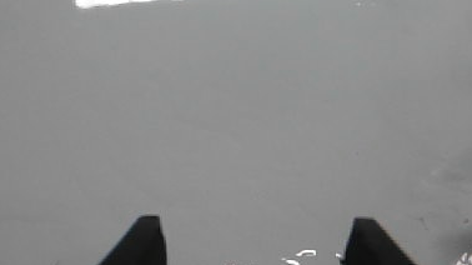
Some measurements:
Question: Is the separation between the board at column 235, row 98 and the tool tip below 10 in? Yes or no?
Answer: yes

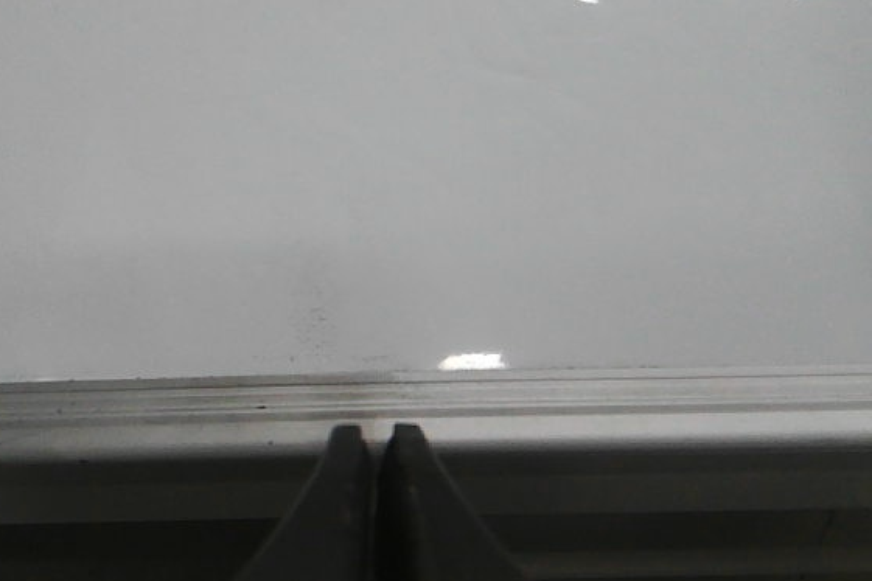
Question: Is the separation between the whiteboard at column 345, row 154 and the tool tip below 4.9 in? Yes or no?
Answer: yes

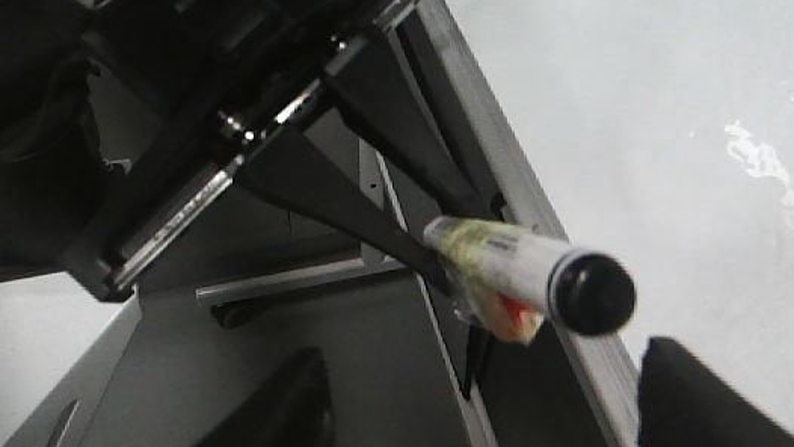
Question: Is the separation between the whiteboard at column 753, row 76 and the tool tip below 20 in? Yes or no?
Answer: yes

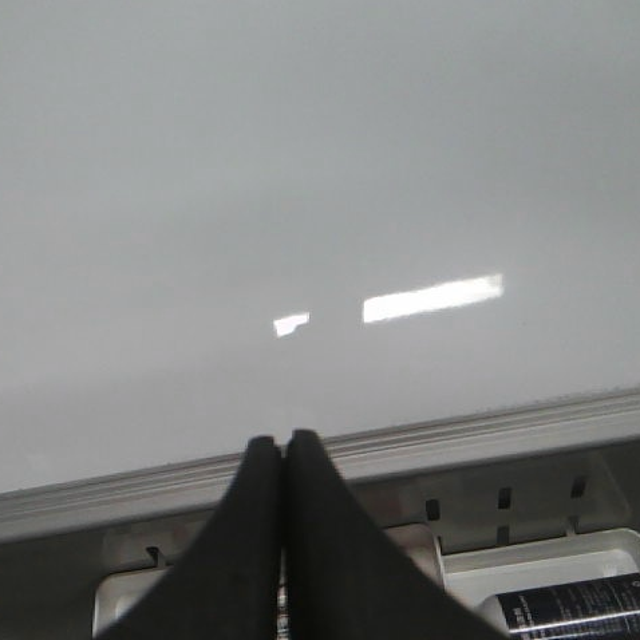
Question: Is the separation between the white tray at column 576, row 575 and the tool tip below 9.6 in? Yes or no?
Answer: no

